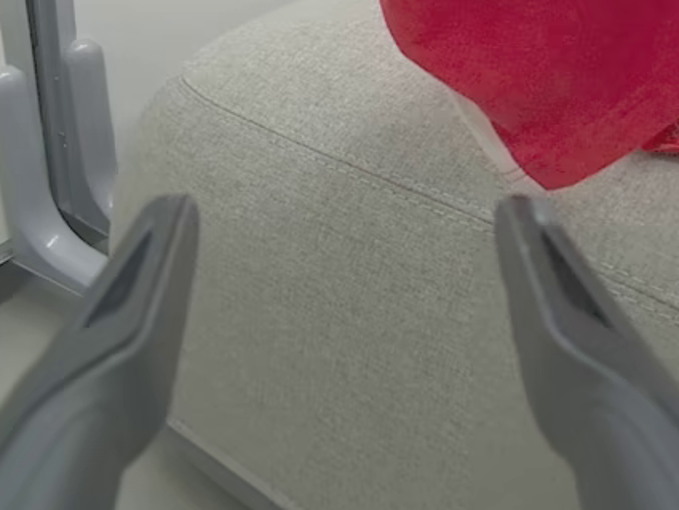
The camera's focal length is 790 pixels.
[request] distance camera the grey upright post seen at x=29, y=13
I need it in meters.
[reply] 0.655
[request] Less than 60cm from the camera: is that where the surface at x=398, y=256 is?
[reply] yes
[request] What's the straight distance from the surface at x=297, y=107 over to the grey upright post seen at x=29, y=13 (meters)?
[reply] 0.373
